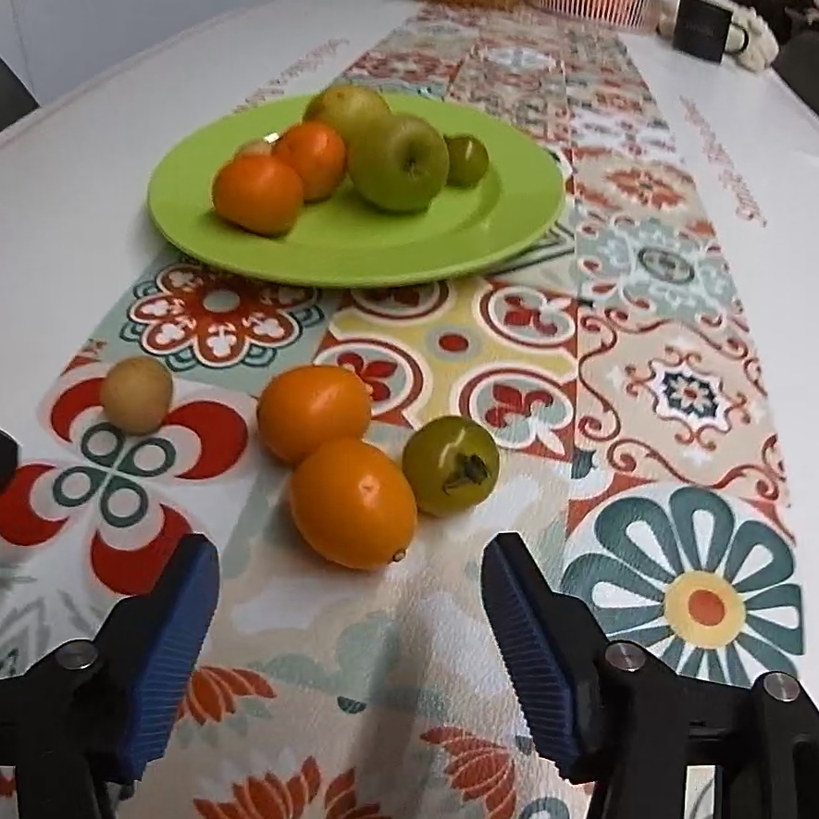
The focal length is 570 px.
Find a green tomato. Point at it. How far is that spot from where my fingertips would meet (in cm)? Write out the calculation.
Where the fingertips would meet: at (355, 548), depth ≈ 12.9 cm
Green tomato: at (452, 462), depth ≈ 15.6 cm
Forward = object depth - fingertip depth = 15.6 - 12.9 = 2.7 cm
Right of the fingertips ≈ 2.7 cm
Down from the fingertips ≈ -1.7 cm
Straight-line distance = √(forward² + right² + down²) = √(2.7² + 2.7² + (-1.7)²) = 4.2 cm
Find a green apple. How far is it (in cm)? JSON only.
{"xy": [400, 156], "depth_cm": 24.7}
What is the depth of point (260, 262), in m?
0.228
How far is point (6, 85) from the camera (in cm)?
46.1
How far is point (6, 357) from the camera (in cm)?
22.3
